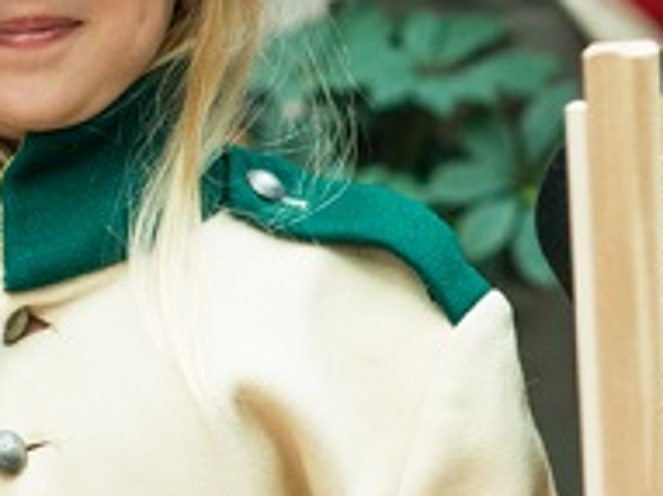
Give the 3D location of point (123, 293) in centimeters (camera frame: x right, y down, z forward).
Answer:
(-13, 3, 274)

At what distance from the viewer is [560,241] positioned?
9.07 ft

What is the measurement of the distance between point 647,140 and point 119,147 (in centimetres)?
60

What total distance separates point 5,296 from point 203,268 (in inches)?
4.9

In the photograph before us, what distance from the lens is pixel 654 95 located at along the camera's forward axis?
2246 mm

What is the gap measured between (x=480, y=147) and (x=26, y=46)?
2.40 meters

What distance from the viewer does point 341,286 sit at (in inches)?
108

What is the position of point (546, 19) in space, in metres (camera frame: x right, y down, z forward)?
(0.26, -0.28, 5.18)

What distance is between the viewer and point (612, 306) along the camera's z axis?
88.3 inches

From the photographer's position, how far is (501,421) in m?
2.70

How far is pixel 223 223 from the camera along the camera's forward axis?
2760 millimetres

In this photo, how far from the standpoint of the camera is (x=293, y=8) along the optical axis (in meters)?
3.00

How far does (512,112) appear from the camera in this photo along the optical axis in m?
5.15

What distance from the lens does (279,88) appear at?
2.92 metres

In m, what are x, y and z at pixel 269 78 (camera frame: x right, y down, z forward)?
(-0.04, -0.11, 2.89)
